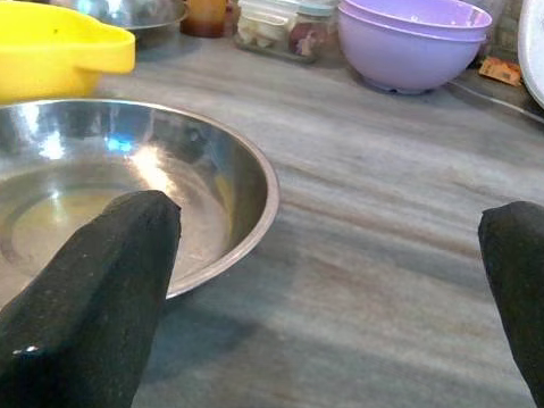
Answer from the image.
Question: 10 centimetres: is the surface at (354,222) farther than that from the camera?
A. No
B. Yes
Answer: B

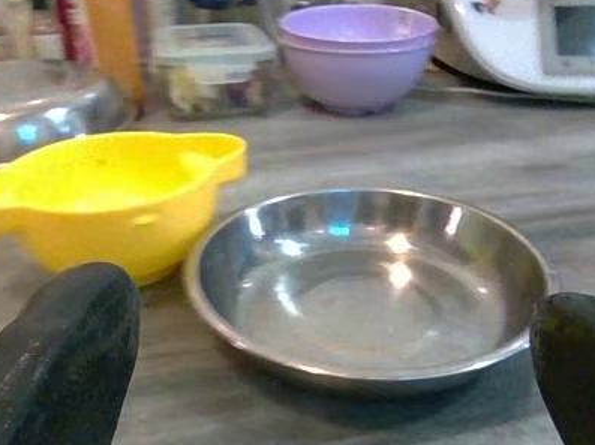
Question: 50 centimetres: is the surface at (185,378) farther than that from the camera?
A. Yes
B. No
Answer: B

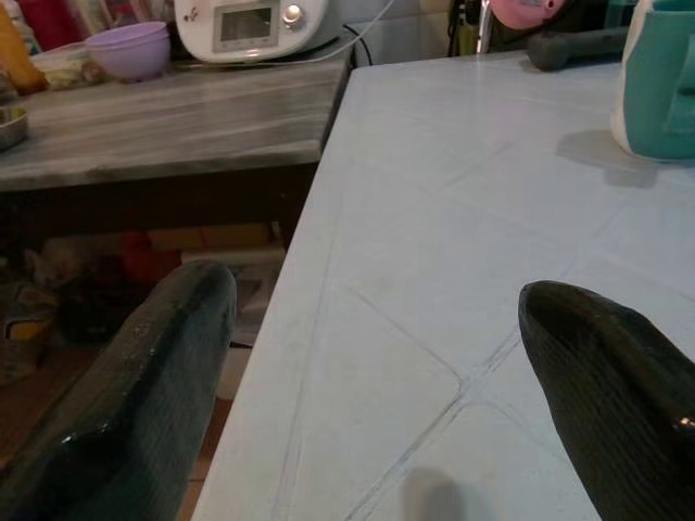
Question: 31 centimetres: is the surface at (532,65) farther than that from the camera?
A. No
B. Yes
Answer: B

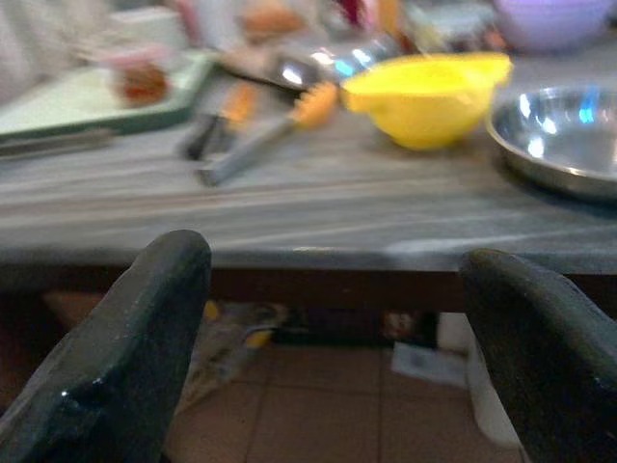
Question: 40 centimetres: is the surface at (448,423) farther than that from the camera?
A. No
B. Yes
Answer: B

